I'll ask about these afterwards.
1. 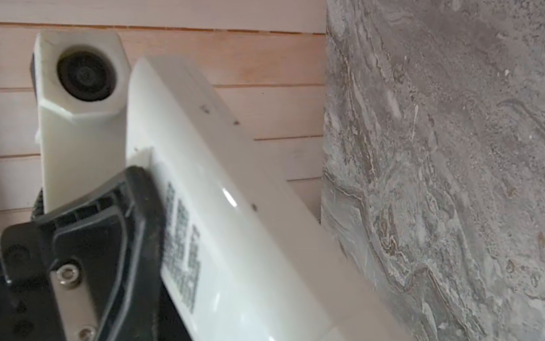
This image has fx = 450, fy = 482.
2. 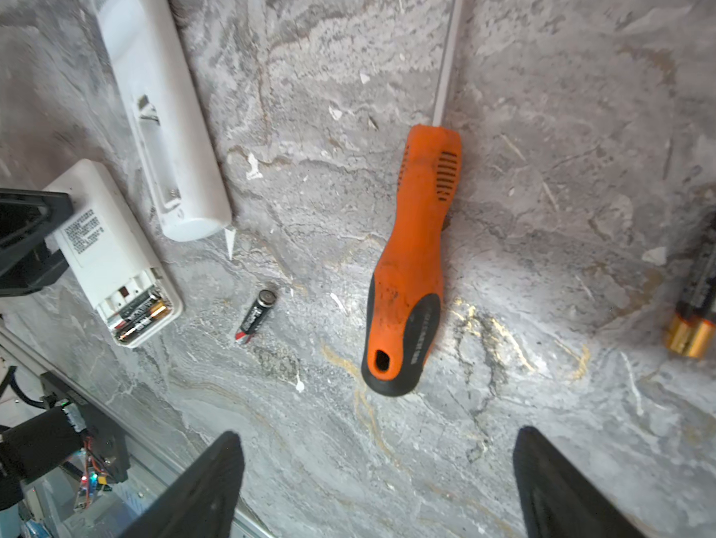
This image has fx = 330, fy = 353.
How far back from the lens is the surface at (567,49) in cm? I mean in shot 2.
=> 9.9 cm
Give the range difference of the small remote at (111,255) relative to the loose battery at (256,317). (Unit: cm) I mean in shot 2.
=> 5.0 cm
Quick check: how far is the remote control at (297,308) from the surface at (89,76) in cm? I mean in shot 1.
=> 16.2 cm
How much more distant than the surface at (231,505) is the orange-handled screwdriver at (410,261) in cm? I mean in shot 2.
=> 3.2 cm
